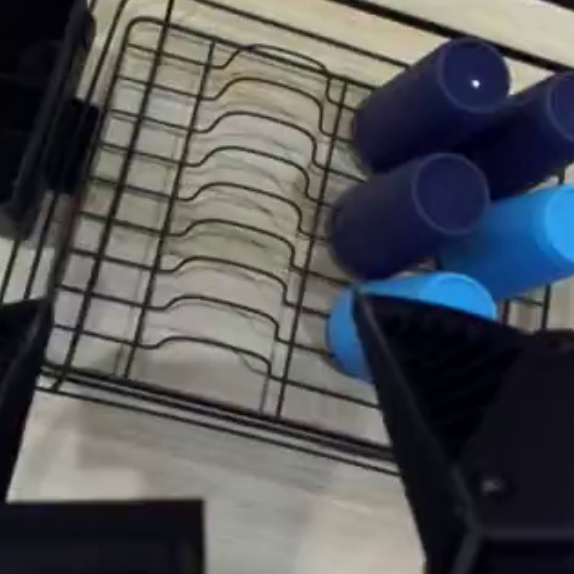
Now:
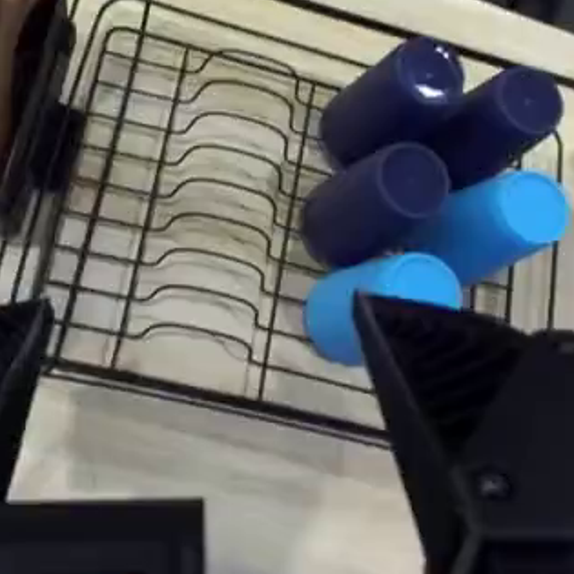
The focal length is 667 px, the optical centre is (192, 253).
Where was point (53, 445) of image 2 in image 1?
[62, 464]
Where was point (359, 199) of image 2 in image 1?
[392, 211]
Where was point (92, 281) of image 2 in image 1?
[106, 288]
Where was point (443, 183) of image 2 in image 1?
[483, 197]
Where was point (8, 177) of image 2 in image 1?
[20, 186]
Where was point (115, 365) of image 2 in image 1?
[128, 375]
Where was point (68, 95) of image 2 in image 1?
[86, 91]
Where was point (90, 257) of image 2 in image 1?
[105, 263]
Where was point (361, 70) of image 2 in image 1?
[398, 69]
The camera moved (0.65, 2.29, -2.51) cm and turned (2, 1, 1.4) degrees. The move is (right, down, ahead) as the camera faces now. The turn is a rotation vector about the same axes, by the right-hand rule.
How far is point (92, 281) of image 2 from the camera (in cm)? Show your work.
Match in image 1: (106, 288)
Lens distortion: small
Without the rotation = (106, 288) rotated by (-2, -1, -1.4) degrees = (95, 314)
Shift in y = 314 − 281 = 33 px
Pixels from centre = 314 − 253 = 61 px
Depth = (focal length × move down − pixels from centre × move ahead) ÷ shift = (667 × 2.29 − 61 × (-2.51)) ÷ 33 = (1527.43 − (-153.11)) ÷ 33 = 1680.54 ÷ 33 = 50.9 cm
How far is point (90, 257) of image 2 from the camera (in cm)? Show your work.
Match in image 1: (105, 263)
Lens distortion: small
Without the rotation = (105, 263) rotated by (-2, -1, -1.4) degrees = (94, 289)
Shift in y = 289 − 257 = 32 px
Pixels from centre = 289 − 253 = 36 px
Depth = (focal length × move down − pixels from centre × move ahead) ÷ shift = (667 × 2.29 − 36 × (-2.51)) ÷ 32 = (1527.43 − (-90.36)) ÷ 32 = 1617.79 ÷ 32 = 50.6 cm
